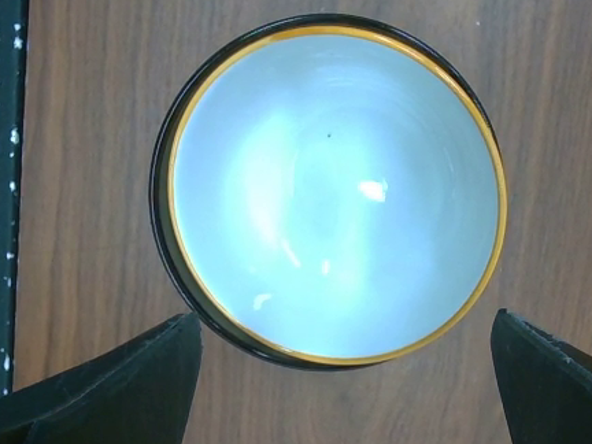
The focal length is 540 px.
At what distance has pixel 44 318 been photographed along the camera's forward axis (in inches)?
11.04

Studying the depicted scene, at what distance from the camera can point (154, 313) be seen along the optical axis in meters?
0.276

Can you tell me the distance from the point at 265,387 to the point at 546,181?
17.5 cm

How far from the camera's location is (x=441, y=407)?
0.274m

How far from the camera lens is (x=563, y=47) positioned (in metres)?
0.245

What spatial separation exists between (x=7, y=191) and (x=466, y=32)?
0.749 feet

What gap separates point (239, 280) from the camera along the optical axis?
19.4 cm

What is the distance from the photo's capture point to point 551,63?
246 millimetres

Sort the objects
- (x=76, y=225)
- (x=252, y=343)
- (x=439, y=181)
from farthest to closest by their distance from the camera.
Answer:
(x=76, y=225) > (x=252, y=343) > (x=439, y=181)

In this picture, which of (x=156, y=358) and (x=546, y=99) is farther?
(x=546, y=99)

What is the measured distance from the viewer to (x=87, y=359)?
11.12 inches

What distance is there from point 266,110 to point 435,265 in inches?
2.95

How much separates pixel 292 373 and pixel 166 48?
0.551 ft

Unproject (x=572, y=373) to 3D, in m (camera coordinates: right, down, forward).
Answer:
(0.049, 0.027, 0.091)

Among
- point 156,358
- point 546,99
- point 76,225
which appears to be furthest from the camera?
point 76,225

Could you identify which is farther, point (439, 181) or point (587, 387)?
point (439, 181)

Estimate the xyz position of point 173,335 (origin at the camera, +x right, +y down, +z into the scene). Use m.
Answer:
(-0.029, 0.027, 0.128)

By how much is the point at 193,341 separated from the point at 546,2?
21.8cm

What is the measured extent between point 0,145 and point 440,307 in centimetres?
21.6

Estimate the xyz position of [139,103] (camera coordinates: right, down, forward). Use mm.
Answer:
(-72, -55, 262)

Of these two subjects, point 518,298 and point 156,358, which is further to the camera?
point 518,298

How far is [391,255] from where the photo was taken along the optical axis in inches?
7.21

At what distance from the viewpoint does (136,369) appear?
106 millimetres
